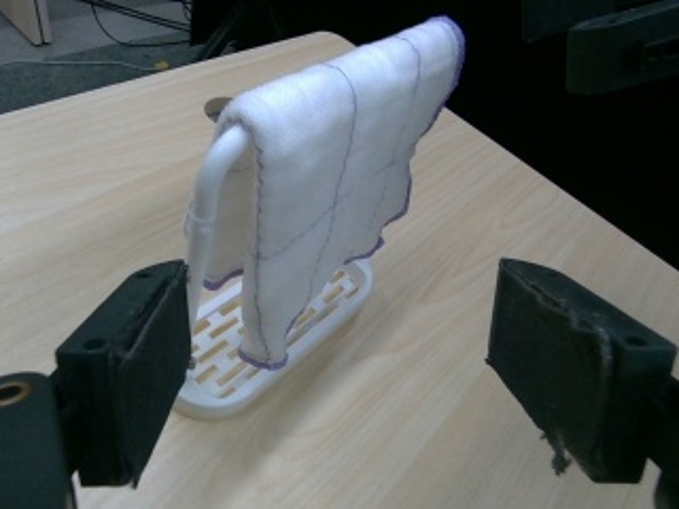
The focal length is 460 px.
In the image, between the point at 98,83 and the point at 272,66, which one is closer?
the point at 272,66

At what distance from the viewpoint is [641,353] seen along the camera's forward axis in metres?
0.069

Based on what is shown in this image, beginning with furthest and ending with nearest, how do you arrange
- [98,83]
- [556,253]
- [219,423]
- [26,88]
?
[98,83]
[26,88]
[556,253]
[219,423]

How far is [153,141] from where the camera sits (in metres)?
0.388

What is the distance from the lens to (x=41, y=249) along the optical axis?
29.3 cm

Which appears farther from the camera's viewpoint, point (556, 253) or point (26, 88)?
point (26, 88)

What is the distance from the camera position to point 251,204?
14.5cm

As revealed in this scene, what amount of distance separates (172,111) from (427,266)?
0.273 meters

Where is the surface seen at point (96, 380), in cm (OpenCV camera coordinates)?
(-3.0, 1.6, 5.5)

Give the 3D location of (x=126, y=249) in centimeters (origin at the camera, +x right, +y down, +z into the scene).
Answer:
(-15.0, -0.4, 31.4)

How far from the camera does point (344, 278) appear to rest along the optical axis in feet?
1.123

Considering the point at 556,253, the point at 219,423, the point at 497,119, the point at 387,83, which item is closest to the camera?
the point at 387,83

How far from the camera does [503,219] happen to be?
18.46 inches

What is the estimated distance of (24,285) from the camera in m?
0.275

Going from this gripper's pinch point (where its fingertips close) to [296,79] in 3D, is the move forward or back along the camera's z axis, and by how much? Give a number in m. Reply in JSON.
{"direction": "forward", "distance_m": 0.025}

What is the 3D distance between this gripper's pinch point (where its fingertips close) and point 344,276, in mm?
230

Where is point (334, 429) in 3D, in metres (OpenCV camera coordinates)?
(-0.004, 0.107, 0.282)

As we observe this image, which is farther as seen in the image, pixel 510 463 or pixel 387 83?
pixel 510 463

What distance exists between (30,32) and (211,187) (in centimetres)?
170.0

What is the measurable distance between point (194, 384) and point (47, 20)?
1612 millimetres

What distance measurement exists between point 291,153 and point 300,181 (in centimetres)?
1.3

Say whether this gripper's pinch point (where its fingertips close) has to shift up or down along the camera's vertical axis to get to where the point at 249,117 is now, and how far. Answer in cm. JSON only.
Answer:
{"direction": "up", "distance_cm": 4.6}

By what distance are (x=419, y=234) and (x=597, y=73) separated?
25.5cm

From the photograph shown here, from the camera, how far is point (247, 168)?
0.458ft

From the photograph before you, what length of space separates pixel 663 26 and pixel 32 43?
1745mm

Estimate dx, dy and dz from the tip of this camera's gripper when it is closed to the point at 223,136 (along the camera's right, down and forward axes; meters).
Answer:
(-0.034, -0.041, 0.016)

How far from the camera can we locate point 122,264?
306 mm
